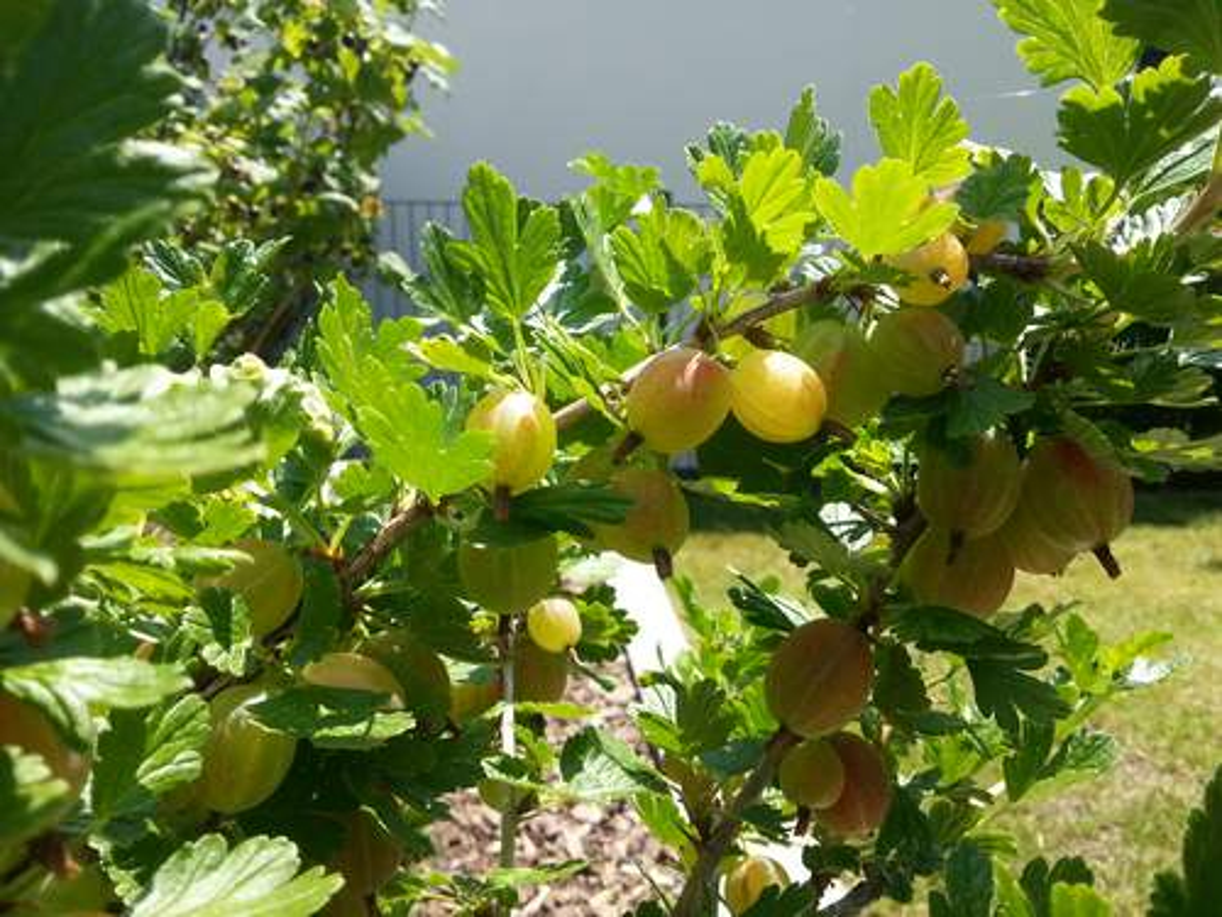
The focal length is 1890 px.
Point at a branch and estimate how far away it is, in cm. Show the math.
Location: (719, 333)
Edges: (553, 419), (834, 279)
Apparent size = sqrt((834 - 553)**2 + (419 - 279)**2) = 314 px
Physical size ~ 6.1 cm
Distance from the camera = focal length * physical size / apparent size = 1890 * 6.1 / 314 = 36.7 cm
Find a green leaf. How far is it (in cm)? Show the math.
Location: (394, 402)
Edges: (326, 306), (460, 490)
Apparent size = sqrt((460 - 326)**2 + (490 - 306)**2) = 228 px
Physical size ~ 3.8 cm
Distance from the camera = focal length * physical size / apparent size = 1890 * 3.8 / 228 = 31.5 cm
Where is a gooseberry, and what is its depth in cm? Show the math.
Location: (243, 754)
Edges: (235, 813), (248, 685)
Apparent size = sqrt((248 - 235)**2 + (813 - 685)**2) = 129 px
Physical size ~ 2.2 cm
Distance from the camera = focal length * physical size / apparent size = 1890 * 2.2 / 129 = 32.2 cm
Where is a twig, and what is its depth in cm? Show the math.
Location: (384, 544)
Edges: (343, 585), (426, 500)
Apparent size = sqrt((426 - 343)**2 + (585 - 500)**2) = 119 px
Physical size ~ 2.2 cm
Distance from the camera = focal length * physical size / apparent size = 1890 * 2.2 / 119 = 34.9 cm
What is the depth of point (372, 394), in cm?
32.6
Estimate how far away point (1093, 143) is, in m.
0.354
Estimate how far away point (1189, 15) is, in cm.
32.4
